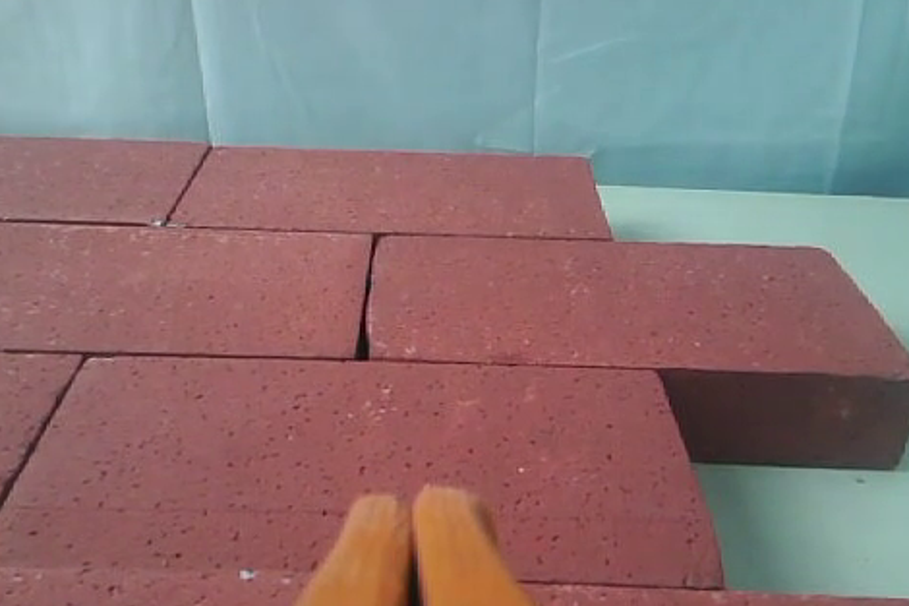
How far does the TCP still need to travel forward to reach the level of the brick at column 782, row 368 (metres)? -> Approx. 0.263 metres.
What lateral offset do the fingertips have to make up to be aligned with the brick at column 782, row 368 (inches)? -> Right 6.1 inches.
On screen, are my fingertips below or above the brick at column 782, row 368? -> Below.
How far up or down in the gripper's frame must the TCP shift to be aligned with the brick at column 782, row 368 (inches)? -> Down 3.6 inches.
